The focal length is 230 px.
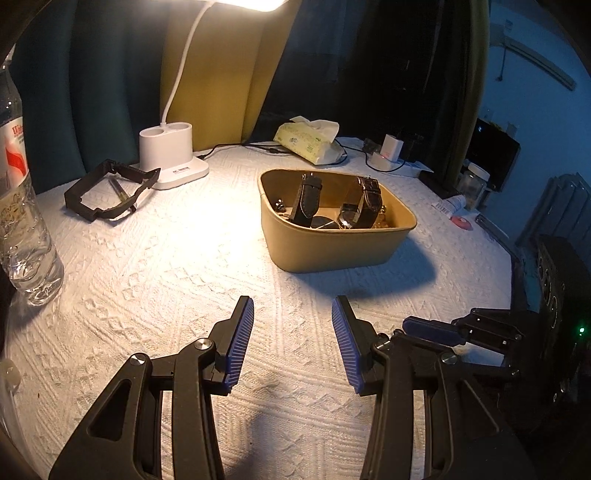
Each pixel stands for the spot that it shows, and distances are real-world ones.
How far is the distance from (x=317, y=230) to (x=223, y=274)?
0.089 metres

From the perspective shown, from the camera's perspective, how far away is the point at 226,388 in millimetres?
64

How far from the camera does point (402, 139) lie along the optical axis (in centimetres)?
48.1

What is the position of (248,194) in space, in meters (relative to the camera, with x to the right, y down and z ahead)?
(-0.060, -0.062, 0.299)

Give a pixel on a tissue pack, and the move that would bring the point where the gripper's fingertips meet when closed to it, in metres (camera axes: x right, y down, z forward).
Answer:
(310, 140), offset (0.033, -0.221, 0.264)

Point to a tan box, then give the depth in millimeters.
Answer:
(332,244), 185 millimeters

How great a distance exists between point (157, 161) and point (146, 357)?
305 millimetres

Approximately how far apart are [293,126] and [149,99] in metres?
0.289

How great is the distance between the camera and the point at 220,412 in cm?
10.3

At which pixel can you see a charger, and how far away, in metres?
(388, 151), 0.486 metres

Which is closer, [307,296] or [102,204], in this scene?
[307,296]

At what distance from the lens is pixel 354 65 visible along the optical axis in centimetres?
54.2

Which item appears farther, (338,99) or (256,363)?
(338,99)

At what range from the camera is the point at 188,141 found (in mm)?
310

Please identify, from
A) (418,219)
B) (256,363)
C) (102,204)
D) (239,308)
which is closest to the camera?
(239,308)

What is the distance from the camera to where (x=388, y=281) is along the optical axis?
22.2cm

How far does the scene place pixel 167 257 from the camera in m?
0.188

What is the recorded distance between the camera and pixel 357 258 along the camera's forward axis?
21.3 cm

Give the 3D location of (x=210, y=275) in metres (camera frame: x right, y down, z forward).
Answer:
(-0.071, 0.030, 0.185)

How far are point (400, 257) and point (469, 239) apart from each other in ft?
0.716
